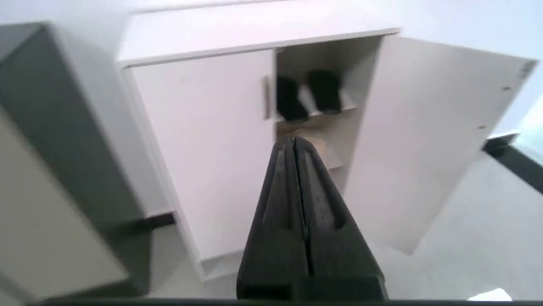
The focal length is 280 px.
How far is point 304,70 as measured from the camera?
0.74 m

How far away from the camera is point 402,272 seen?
82.0 centimetres

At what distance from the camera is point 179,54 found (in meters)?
0.38

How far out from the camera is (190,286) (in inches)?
31.31

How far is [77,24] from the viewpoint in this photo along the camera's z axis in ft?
1.69

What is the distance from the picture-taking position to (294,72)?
0.74m

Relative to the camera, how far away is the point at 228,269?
817 millimetres
